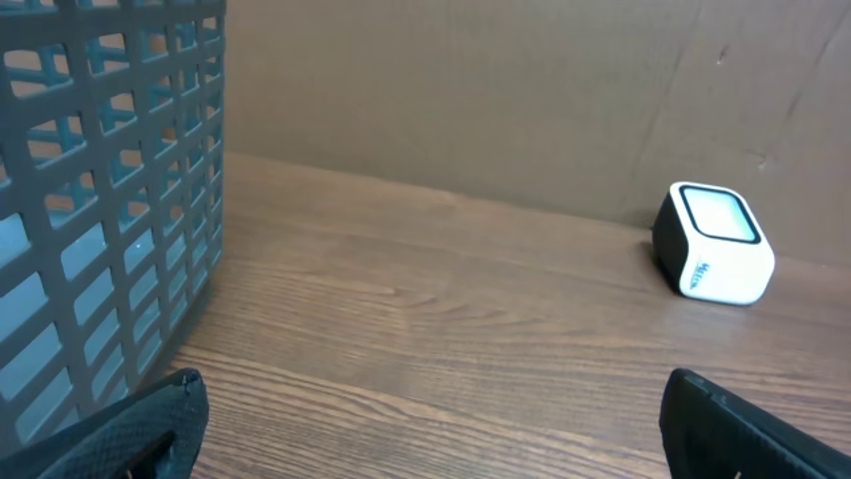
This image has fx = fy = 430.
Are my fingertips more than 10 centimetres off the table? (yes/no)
Yes
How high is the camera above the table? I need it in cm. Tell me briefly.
It's 24.8 centimetres up.
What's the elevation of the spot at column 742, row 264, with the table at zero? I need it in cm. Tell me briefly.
It's 5.0 centimetres up.
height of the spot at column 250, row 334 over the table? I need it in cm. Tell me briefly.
Its height is 0.0 centimetres.
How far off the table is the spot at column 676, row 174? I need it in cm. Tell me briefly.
Its height is 8.2 centimetres.
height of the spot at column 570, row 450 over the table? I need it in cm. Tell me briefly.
Its height is 0.0 centimetres.
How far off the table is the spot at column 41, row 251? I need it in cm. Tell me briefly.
Its height is 15.2 centimetres.
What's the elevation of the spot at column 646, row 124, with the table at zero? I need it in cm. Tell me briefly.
Its height is 13.8 centimetres.
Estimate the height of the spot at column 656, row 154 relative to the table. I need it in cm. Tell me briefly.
It's 10.3 centimetres up.
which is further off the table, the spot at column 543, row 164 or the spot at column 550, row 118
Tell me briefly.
The spot at column 550, row 118 is higher.
